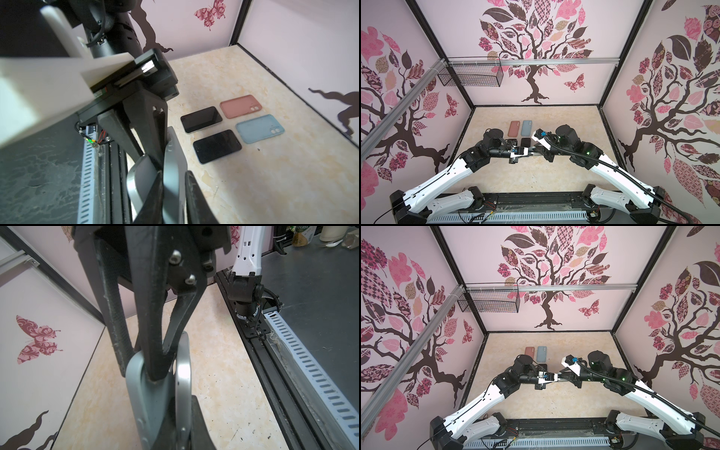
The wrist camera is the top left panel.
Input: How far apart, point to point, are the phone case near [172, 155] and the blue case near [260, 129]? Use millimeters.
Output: Around 461 millimeters.
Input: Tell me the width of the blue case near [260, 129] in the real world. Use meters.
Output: That'd be about 0.077 meters.
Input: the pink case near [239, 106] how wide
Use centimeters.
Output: That'd be about 7.7 centimeters.
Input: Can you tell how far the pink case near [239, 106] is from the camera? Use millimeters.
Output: Close to 499 millimeters.
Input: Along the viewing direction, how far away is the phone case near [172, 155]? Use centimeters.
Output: The camera is 10.0 centimeters from the phone case near [172, 155].
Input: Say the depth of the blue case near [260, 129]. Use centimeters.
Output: Estimated at 44.2 centimeters.
